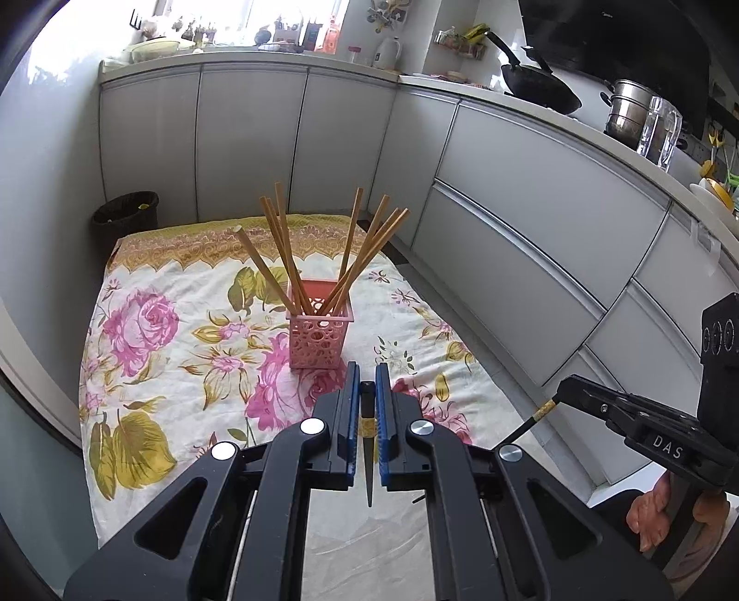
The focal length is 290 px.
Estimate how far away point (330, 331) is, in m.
0.338
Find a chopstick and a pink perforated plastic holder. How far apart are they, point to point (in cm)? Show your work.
Chopstick: at (358, 199), depth ≈ 35.4 cm
Pink perforated plastic holder: at (317, 336), depth ≈ 34.2 cm
Difference in the image plane ≈ 18.2 cm
Depth difference = 35.4 - 34.2 = 1.2 cm
Straight-line distance = sqrt(difference in the image plane^2 + depth difference^2) = sqrt(18.2^2 + 1.2^2) = 18.2 cm
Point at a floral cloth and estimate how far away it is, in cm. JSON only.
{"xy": [185, 362], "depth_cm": 32.9}
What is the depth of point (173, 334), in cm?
35.3
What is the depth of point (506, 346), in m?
0.820
